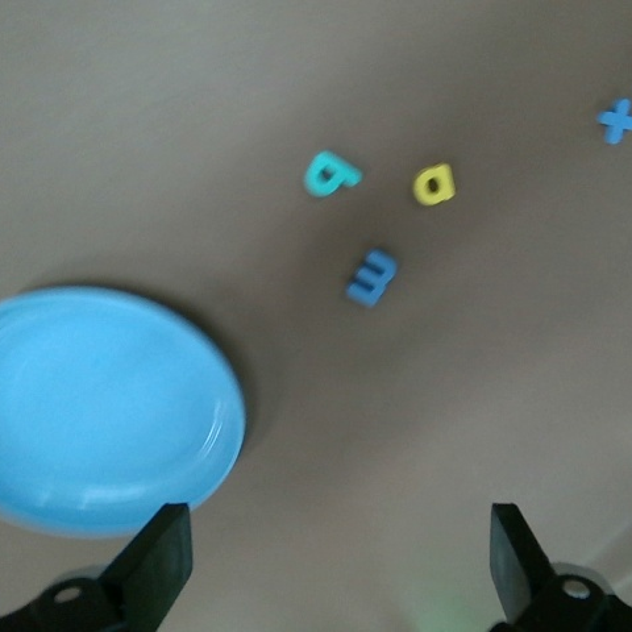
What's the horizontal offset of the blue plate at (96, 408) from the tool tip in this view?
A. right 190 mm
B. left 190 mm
B. left 190 mm
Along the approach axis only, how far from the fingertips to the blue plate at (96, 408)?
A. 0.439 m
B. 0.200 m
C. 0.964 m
B. 0.200 m
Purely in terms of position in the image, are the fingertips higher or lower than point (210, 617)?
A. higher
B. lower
A. higher
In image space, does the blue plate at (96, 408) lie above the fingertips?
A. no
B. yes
B. yes
